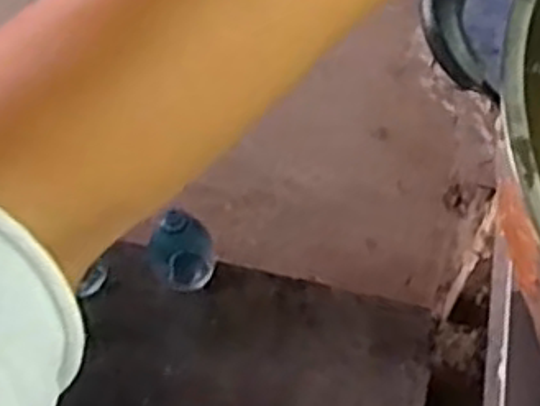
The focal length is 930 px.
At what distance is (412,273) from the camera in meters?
1.264

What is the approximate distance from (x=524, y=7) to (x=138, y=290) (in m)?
0.819

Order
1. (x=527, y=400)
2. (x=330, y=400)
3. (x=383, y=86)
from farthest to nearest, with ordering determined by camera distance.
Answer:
1. (x=383, y=86)
2. (x=330, y=400)
3. (x=527, y=400)

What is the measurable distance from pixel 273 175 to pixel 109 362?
14.72 inches

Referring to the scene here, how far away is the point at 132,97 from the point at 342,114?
1.093m

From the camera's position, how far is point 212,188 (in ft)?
4.336

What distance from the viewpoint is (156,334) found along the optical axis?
1.105 m

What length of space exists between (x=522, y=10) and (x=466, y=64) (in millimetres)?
39

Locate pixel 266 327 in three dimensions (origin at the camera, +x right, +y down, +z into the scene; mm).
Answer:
(-3, 144, 1093)

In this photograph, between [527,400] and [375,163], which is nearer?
[527,400]

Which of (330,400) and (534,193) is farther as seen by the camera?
(330,400)

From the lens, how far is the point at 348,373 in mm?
1068

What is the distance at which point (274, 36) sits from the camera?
0.886ft

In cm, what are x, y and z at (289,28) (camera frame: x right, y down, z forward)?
(0.6, -5.1, 27.3)

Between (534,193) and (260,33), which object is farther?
(534,193)

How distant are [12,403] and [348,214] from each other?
43.82 inches

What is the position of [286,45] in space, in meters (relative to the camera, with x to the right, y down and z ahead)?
(0.005, -0.047, 0.274)

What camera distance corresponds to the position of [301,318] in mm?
1096

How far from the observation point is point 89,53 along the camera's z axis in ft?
0.804

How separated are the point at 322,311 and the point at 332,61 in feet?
1.273

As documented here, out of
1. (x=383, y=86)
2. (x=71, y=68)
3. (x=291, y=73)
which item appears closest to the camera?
(x=71, y=68)

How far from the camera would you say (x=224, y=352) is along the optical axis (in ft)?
3.570

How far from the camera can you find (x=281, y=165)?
1.336 meters
